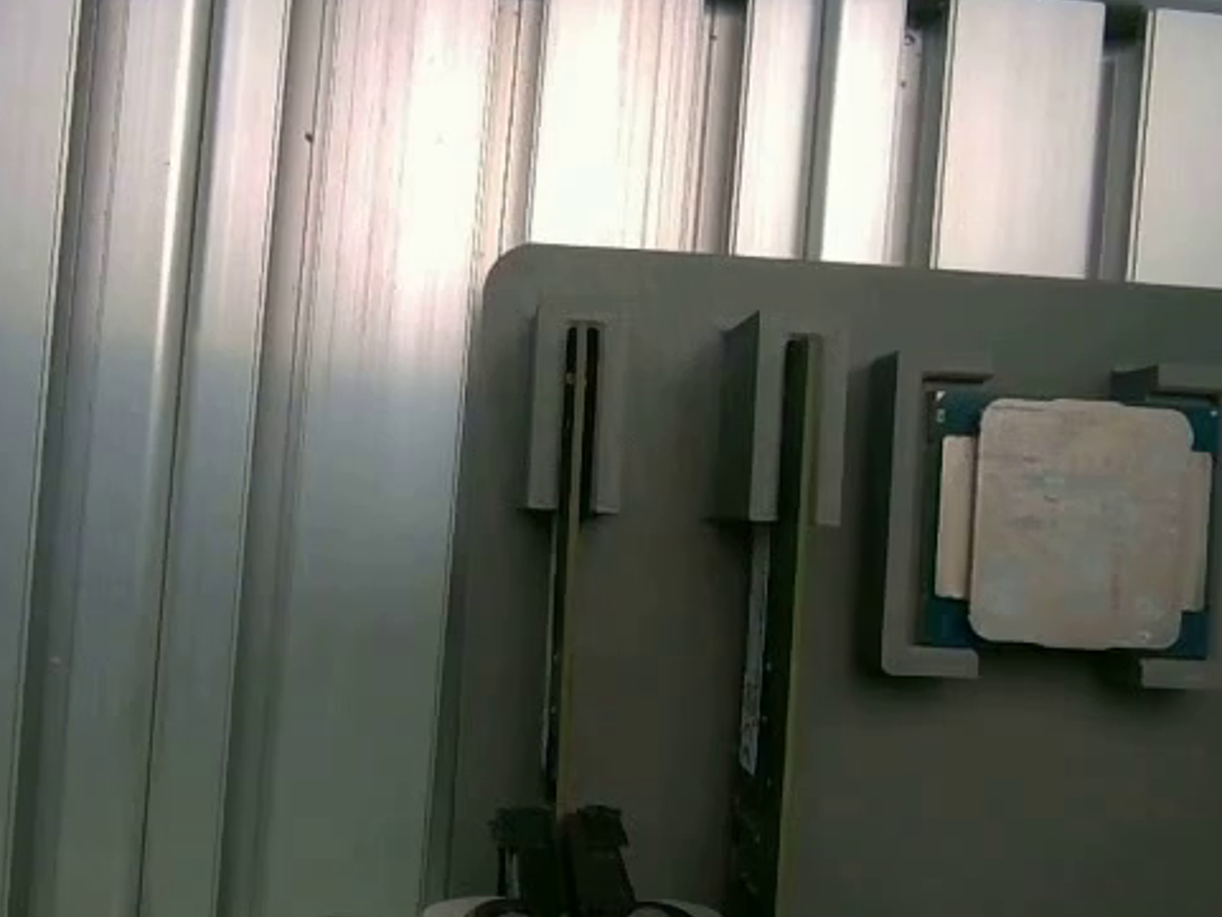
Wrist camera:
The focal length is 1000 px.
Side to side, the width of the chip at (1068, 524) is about 50 millimetres.
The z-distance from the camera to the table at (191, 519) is 191 millimetres.
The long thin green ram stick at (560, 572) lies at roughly 183 millimetres from the camera.
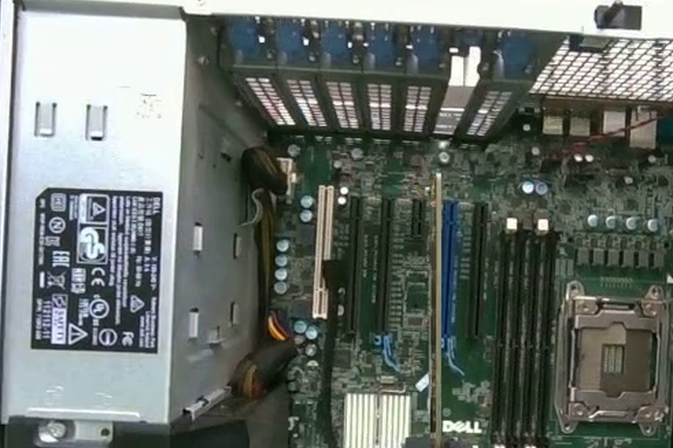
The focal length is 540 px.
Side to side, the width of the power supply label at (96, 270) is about 50 millimetres.
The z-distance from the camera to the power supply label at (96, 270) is 212 millimetres.
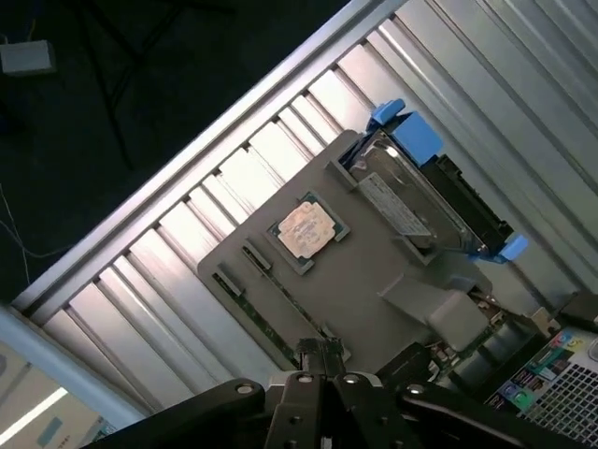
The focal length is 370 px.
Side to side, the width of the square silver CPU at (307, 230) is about 49 millimetres.
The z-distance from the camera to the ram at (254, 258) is 337 millimetres.
